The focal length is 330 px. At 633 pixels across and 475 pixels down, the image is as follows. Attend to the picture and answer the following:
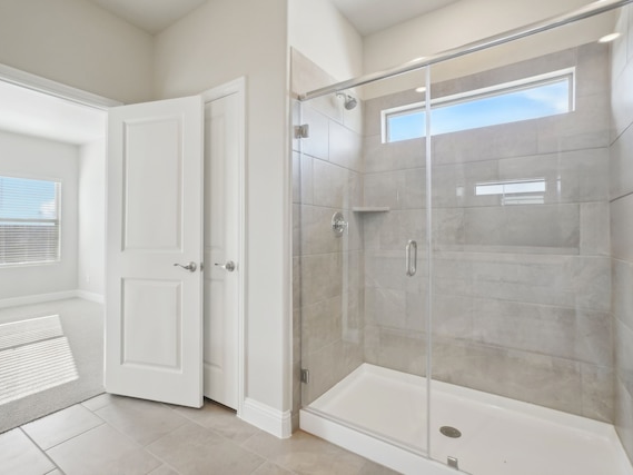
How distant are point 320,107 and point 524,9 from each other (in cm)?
145

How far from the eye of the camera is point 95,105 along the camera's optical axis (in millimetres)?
2291

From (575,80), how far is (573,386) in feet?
5.88

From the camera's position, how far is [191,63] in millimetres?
2347

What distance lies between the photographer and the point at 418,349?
2.32m

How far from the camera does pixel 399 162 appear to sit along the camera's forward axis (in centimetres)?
237

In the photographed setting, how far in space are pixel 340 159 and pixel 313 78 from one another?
555mm

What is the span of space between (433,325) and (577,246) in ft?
3.23

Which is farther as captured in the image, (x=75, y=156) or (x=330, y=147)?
(x=75, y=156)

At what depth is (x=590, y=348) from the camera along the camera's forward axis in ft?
6.33

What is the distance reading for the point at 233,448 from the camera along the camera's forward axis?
1.76 meters

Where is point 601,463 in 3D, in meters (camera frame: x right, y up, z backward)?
(1.42, -1.12, -1.66)

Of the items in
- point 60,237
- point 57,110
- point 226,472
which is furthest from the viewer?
point 60,237

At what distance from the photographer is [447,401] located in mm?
2204

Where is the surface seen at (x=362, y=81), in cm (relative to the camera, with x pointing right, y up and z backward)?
(27, 91, -192)

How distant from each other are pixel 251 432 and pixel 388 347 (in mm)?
1113

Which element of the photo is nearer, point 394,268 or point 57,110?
point 394,268

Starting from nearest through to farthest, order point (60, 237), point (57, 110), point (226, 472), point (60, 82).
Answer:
point (226, 472) < point (60, 82) < point (57, 110) < point (60, 237)

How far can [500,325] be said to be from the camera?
2.19 meters

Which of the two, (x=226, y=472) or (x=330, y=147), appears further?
(x=330, y=147)

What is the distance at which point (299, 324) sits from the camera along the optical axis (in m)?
2.00

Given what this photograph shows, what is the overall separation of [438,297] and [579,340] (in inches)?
31.6

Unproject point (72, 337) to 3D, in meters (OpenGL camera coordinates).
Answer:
(-2.62, -1.08, -3.52)
